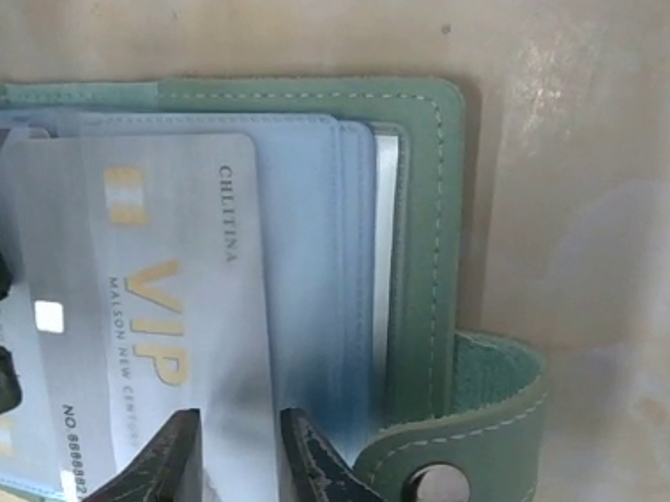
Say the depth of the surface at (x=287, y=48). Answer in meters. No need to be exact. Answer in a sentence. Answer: Relative to the camera, the surface at (x=287, y=48) sits at a depth of 0.14 meters.
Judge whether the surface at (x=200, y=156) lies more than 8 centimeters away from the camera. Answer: Yes
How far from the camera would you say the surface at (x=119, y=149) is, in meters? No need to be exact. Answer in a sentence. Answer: The camera is separated from the surface at (x=119, y=149) by 0.15 meters.
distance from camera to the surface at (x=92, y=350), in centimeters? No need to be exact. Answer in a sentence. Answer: The surface at (x=92, y=350) has a depth from the camera of 16 centimeters.
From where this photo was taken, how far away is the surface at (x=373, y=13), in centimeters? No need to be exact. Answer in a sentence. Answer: Looking through the camera, the surface at (x=373, y=13) is about 13 centimeters away.
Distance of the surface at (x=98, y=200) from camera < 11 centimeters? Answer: No
